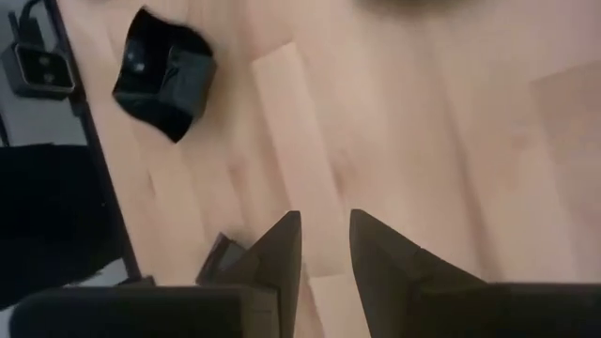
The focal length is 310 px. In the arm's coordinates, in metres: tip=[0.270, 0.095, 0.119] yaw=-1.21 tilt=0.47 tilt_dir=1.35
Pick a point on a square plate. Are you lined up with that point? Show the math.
Square plate: pixel (165, 84)
Going straight down, the gripper lands at: (382, 177)
Offset right in the image ≈ -0.169 m
Offset up in the image ≈ 0.073 m
Image right, in the arm's axes = (cos(yaw), sin(yaw)) = (cos(-1.21), sin(-1.21)) = (0.353, -0.936)
Image up, in the arm's axes = (-sin(yaw), cos(yaw)) = (0.936, 0.353)
Move = offset right × image right + offset up × image up = -0.169 × (0.353, -0.936) + 0.073 × (0.936, 0.353) = (0.009, 0.184) m
New position = tip + move = (0.270, 0.095) + (0.009, 0.184) = (0.279, 0.279) m
Length of the move = √(0.009² + 0.184²) = 0.184 m
Lined up (within 0.02 m)? 0.184 ≥ 0.02, so no
